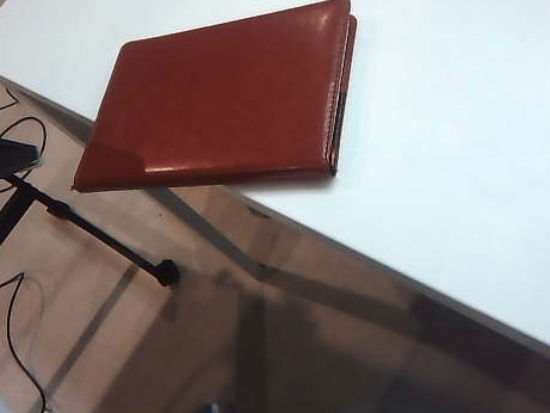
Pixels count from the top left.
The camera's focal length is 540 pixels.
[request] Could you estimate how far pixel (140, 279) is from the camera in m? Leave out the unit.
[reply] 1.38
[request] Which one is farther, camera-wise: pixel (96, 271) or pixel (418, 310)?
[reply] pixel (96, 271)
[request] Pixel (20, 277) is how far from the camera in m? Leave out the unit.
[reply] 1.57
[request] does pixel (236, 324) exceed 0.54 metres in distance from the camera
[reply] Yes.
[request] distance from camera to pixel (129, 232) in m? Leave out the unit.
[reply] 1.47
